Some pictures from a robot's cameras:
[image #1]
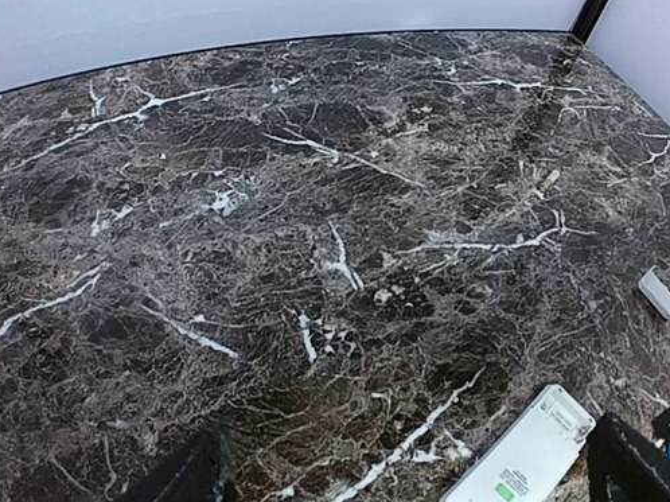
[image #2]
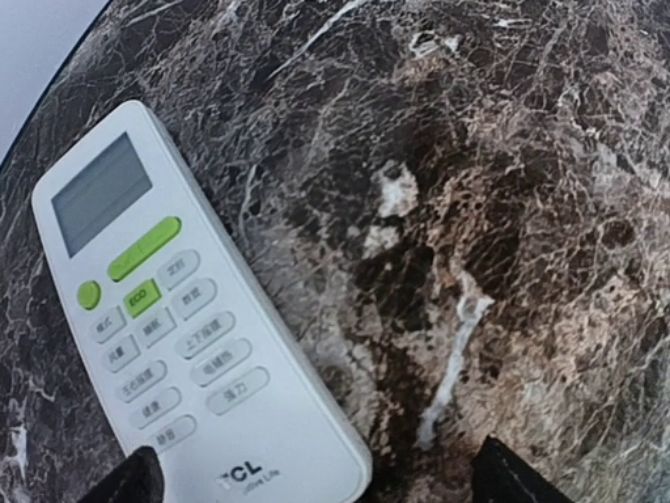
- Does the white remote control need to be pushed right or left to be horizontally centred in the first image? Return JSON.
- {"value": "left"}
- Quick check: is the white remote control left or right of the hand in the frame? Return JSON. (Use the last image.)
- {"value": "left"}
